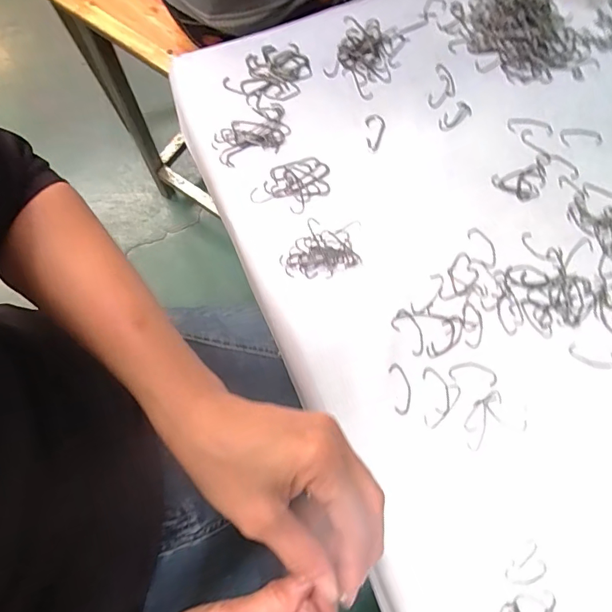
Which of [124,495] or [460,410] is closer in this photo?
[124,495]

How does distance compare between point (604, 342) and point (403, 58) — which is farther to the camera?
point (403, 58)

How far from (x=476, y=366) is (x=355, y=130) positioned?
0.24 m

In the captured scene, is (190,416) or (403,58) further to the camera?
(403,58)

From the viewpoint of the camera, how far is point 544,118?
419 mm

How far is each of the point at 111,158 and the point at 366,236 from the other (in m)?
1.15

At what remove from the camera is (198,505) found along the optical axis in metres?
0.35

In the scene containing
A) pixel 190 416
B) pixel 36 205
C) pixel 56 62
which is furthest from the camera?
pixel 56 62

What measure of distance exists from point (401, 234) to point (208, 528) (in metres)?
0.30

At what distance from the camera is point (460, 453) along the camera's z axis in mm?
348

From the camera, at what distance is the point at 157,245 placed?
4.014 ft

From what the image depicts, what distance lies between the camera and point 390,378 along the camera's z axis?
356 millimetres

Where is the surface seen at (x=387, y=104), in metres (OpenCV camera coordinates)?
(0.077, -0.190, 0.417)

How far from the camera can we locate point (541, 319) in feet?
1.23

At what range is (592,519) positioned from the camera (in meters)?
0.34

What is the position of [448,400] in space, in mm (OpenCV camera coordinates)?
(115, 76, 356)

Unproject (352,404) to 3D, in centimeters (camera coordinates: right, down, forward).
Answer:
(3.6, 7.7, 34.5)

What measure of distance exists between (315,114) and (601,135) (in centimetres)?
26.9

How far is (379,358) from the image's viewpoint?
35.9cm

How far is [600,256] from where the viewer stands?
38.9 centimetres

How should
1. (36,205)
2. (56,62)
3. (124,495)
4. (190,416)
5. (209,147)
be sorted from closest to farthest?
(190,416) < (36,205) < (124,495) < (209,147) < (56,62)

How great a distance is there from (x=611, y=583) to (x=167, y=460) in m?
0.34

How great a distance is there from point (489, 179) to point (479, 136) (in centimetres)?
4.5
